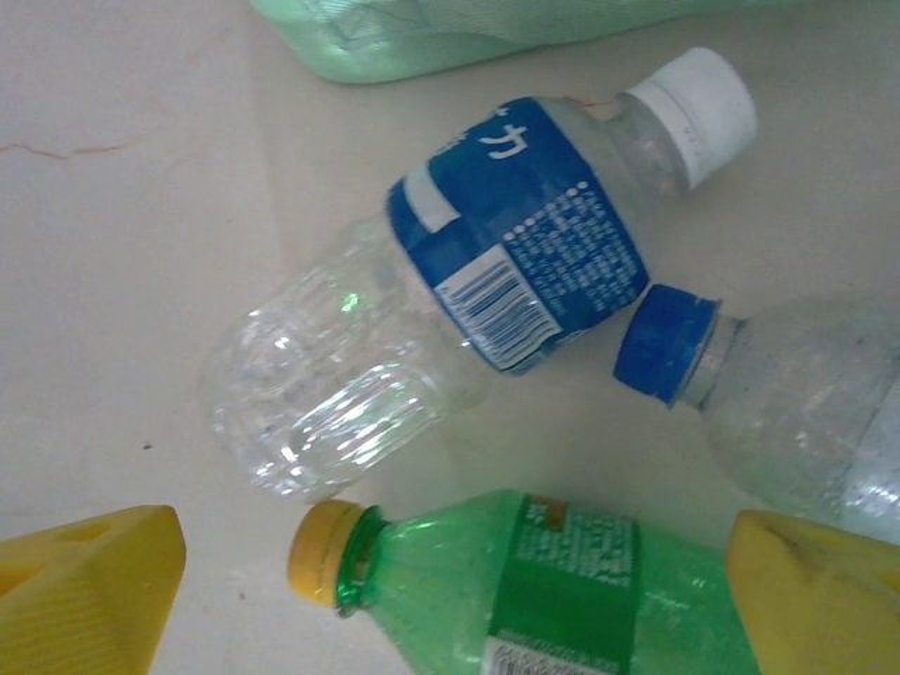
<question>Locate the deeper green label relative to the gripper fingertips. Express the answer as x, y, z in mm on the camera axes x right, y down, z forward.</question>
<answer>(25, 24, 29)</answer>
<question>Give the green bottle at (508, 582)'s location relative to the fingertip point as (x, y, z) in mm; axes follow the camera with x right, y down, z forward.</question>
<answer>(13, 22, 32)</answer>
